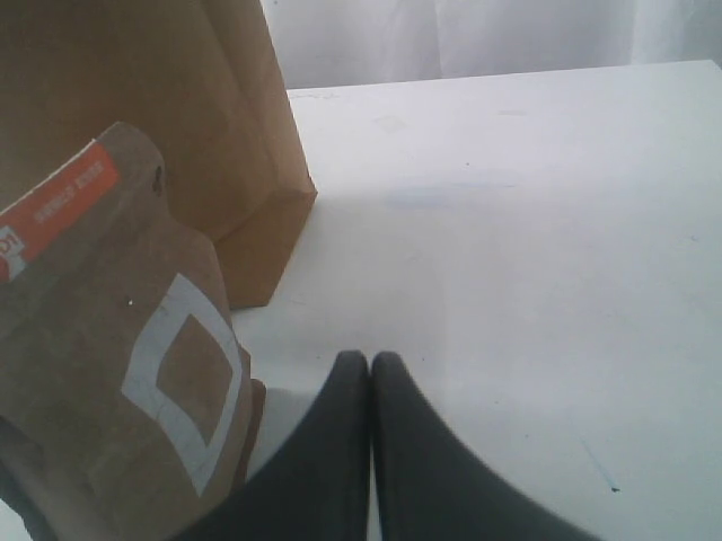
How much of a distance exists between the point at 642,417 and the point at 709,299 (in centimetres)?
10.7

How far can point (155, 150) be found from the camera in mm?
229

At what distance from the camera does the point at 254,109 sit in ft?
1.202

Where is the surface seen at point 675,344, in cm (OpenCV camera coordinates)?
(17.8, 5.5, 31.7)

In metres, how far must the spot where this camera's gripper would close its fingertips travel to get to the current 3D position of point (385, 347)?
0.221

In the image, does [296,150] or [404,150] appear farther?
[404,150]

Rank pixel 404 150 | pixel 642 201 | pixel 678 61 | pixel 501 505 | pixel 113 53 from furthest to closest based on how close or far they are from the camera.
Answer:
pixel 678 61
pixel 404 150
pixel 642 201
pixel 113 53
pixel 501 505

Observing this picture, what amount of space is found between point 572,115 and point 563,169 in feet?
0.372

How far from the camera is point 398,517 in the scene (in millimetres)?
63

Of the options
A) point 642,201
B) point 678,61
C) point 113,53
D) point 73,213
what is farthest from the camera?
point 678,61

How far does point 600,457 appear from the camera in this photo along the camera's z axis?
0.874 ft

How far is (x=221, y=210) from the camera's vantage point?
35.0 centimetres

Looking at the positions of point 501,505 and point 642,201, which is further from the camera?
point 642,201

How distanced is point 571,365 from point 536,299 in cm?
5.7

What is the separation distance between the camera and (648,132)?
525 millimetres

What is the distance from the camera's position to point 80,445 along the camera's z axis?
0.169m

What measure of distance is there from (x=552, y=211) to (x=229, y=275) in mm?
252

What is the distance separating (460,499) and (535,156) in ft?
1.596

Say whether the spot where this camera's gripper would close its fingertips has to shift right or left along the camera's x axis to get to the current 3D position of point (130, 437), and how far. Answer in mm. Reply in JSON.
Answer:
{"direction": "left", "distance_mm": 79}

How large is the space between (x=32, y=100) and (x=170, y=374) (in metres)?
0.159

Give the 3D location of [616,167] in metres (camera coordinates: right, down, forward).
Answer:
(0.221, -0.068, 0.482)

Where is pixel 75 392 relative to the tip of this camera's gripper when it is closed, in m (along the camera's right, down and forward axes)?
(-0.088, 0.011, 0.051)

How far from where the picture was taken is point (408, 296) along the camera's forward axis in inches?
14.77

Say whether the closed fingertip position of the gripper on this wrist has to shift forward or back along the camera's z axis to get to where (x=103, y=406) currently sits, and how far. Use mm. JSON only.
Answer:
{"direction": "forward", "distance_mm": 61}

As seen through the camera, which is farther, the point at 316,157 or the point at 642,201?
the point at 316,157

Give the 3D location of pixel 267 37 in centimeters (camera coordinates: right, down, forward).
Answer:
(-6.2, -14.2, 38.2)

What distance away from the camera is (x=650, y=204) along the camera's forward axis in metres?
0.431
